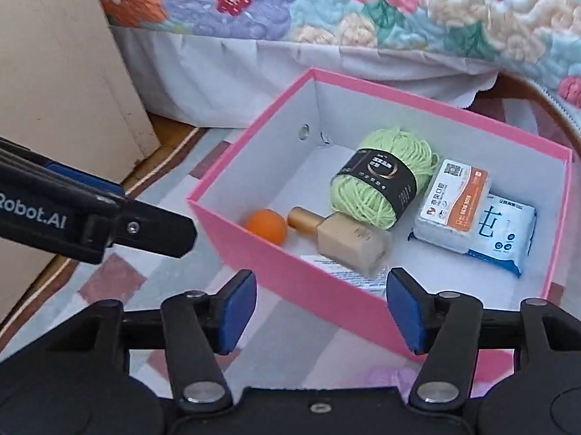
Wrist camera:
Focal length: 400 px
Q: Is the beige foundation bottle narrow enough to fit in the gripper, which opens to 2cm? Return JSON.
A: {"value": false}
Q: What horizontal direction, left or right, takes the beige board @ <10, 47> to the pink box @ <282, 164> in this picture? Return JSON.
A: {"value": "right"}
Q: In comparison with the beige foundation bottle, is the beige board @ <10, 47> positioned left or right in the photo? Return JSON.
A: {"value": "left"}
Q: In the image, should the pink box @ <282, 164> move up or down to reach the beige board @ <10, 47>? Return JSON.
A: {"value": "up"}
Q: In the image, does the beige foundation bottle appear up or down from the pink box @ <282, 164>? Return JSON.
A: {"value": "down"}
